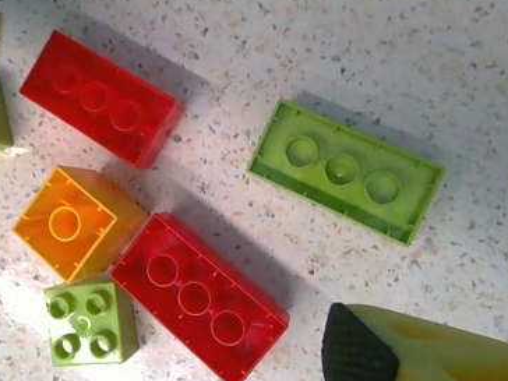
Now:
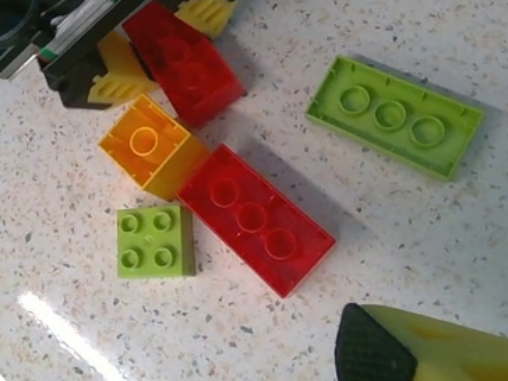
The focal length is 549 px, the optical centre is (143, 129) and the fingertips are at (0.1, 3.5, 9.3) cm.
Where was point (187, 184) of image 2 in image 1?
[120, 262]
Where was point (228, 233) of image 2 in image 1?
[169, 317]
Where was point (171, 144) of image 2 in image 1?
[97, 229]
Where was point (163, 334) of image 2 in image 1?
out of view
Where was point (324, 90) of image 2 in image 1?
[267, 140]
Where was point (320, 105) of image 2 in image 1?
[264, 157]
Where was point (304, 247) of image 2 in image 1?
[254, 332]
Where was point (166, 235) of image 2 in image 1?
[102, 318]
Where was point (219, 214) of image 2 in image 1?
[158, 295]
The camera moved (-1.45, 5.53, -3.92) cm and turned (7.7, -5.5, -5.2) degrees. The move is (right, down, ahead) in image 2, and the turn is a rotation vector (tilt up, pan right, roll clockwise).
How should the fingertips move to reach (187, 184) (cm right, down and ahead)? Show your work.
Match in image 1: (120, 262)
Lens distortion: small
Corrected for the turn = (120, 262) rotated by (-7.7, 5.5, 5.2) degrees = (157, 343)
Disparity in y = 343 - 184 = 159 px
Pixels from centre = 343 - 129 = 214 px
Depth = (focal length · move down - pixels from centre · move ahead) / disparity = (549 · 5.53 - 214 · (-3.92)) / 159 = (3035.97 - (-838.88)) / 159 = 3874.85 / 159 = 24.4 cm
Right of the camera = (x - centre x) · depth / focal length = (187 - 143) · 24.4 / 549 = 2.0 cm
Down from the camera = (y - centre y) · depth / focal length = (184 - 129) · 24.4 / 549 = 2.4 cm
Offset = (right, down, depth) - fingertips = (2.0, 2.4, 24.4) - (0.1, 3.5, 9.3) = (1.9, -1.1, 15.1) cm
Is that point where the fingertips would close? no
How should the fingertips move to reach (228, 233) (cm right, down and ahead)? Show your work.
Match in image 1: (169, 317)
Lens distortion: small
Corrected for the turn = (169, 317) rotated by (-7.7, 5.5, 5.2) degrees = (203, 410)
Disparity in y = 410 - 233 = 177 px
Pixels from centre = 410 - 129 = 281 px
Depth = (focal length · move down - pixels from centre · move ahead) / disparity = (549 · 5.53 - 281 · (-3.92)) / 177 = (3035.97 - (-1101.52)) / 177 = 4137.49 / 177 = 23.4 cm
Right of the camera = (x - centre x) · depth / focal length = (228 - 143) · 23.4 / 549 = 3.6 cm
Down from the camera = (y - centre y) · depth / focal length = (233 - 129) · 23.4 / 549 = 4.4 cm
Offset = (right, down, depth) - fingertips = (3.6, 4.4, 23.4) - (0.1, 3.5, 9.3) = (3.5, 0.9, 14.1) cm
Is that point where the fingertips would close? no
